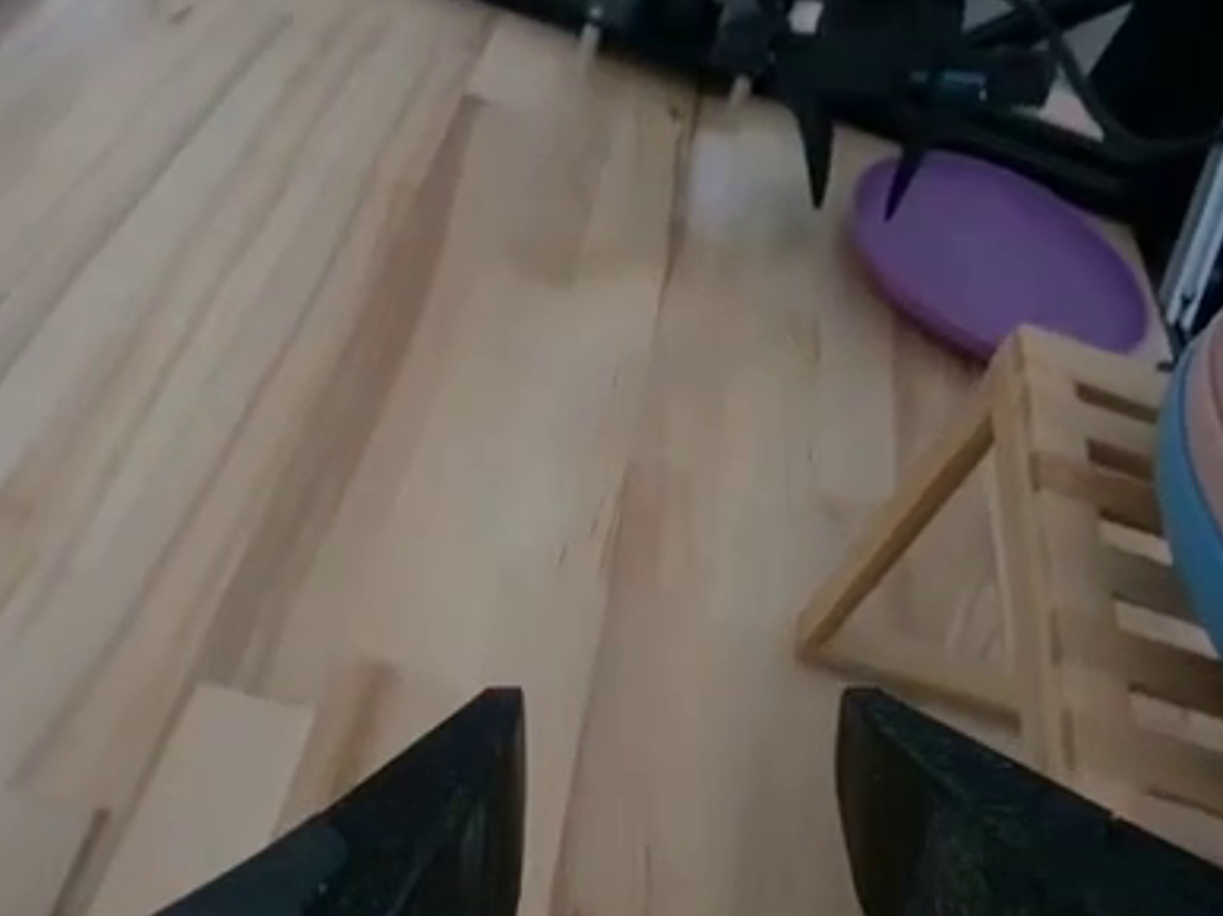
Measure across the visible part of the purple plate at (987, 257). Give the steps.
True size ≈ 20.2 cm
Edge pixels: (858, 197), (1141, 338)
Size in the image = sqrt((1141 - 858)^2 + (338 - 197)^2) = 316 px
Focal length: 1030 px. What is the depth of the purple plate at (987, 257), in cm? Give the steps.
Distance from the camera = focal length * true size / size in the image = 1030 * 20.2 / 316 = 65.8 cm
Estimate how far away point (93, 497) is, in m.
0.383
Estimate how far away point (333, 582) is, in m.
0.389
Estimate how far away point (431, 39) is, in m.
0.640
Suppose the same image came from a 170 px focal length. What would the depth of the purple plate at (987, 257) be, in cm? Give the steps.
Distance from the camera = focal length * true size / size in the image = 170 * 20.2 / 316 = 10.9 cm
